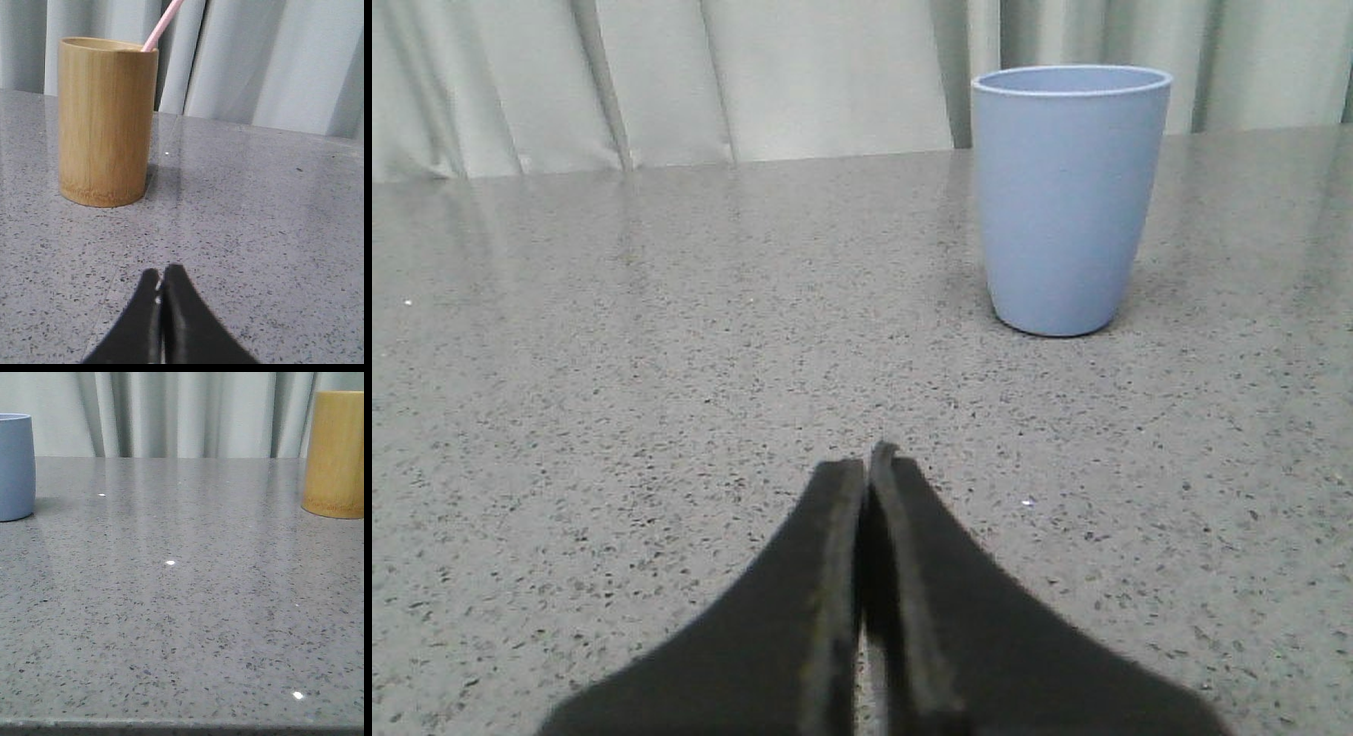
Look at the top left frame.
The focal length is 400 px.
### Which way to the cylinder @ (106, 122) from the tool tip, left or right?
The cylinder @ (106, 122)? left.

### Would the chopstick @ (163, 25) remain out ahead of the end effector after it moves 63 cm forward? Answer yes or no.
No.

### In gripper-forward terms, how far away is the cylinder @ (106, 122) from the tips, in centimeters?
20.9 cm.

